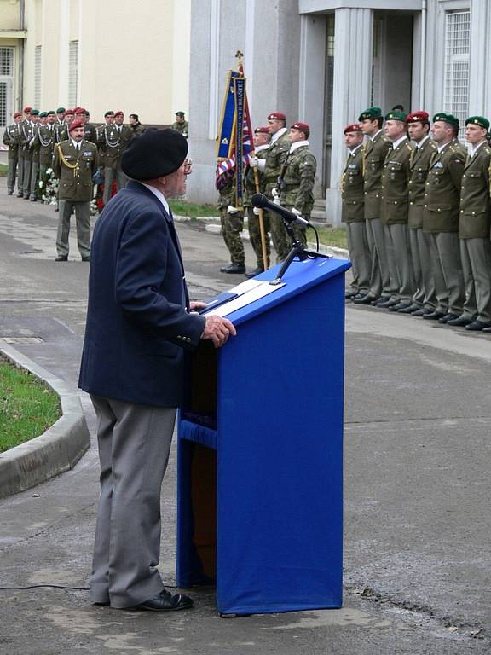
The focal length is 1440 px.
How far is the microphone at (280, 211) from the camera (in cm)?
562.5
